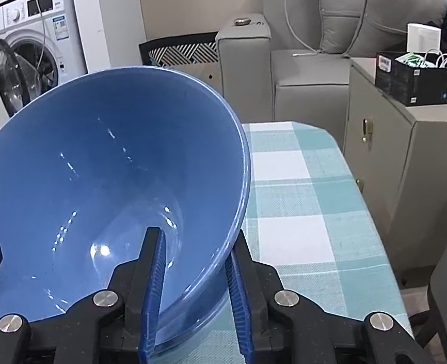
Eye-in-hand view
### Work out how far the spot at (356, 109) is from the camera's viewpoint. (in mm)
794 mm

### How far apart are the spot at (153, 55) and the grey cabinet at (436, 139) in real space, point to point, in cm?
165.4 cm

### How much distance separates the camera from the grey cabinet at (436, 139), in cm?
45.9 cm

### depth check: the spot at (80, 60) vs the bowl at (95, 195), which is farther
the spot at (80, 60)

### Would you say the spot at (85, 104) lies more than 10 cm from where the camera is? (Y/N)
Y

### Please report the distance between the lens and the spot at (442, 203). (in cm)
52.9 cm

